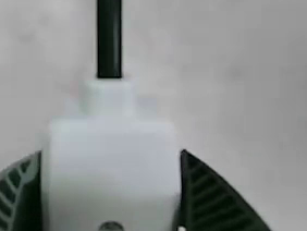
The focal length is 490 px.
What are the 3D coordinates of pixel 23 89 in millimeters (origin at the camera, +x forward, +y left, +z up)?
(130, 35, 7)

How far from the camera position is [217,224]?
0.343 feet

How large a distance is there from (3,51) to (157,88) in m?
0.042

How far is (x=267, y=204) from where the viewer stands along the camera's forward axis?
0.161 m

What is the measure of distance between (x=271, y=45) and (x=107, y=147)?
54 millimetres

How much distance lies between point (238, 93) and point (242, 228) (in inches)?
1.82

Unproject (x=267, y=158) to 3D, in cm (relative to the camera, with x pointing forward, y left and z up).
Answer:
(15.2, -3.2, -1.2)

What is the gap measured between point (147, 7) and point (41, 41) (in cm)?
2.8

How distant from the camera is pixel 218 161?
0.151 metres

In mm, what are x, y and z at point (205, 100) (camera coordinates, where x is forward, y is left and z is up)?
(139, -14, 4)

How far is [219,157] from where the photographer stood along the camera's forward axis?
0.493ft

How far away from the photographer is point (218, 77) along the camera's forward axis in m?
0.136

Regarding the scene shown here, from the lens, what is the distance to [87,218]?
0.111m

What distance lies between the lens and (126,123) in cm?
11.1

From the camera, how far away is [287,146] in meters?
0.151

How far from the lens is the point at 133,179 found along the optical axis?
0.111 meters
